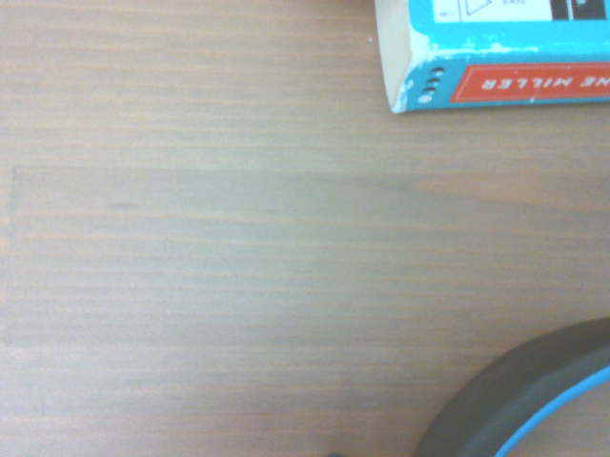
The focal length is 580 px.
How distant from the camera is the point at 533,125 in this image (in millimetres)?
170

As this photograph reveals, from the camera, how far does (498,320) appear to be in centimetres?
16.5

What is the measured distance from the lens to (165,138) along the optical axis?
163 mm

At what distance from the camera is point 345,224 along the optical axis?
0.164 m

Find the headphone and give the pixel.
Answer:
(534, 401)

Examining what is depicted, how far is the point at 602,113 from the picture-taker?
0.566 ft

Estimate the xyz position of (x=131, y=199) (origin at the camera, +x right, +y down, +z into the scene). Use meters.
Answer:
(-0.048, -0.009, 0.160)

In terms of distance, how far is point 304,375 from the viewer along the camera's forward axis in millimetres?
159

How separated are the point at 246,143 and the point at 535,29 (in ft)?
0.261

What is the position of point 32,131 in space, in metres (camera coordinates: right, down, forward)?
(-0.075, -0.027, 0.160)

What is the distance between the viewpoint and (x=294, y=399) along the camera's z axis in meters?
0.158

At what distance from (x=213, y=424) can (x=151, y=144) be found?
7.9 cm

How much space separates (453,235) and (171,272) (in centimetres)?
8.0

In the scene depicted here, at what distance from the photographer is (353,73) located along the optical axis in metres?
0.170

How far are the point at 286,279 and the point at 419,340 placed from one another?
0.041 meters
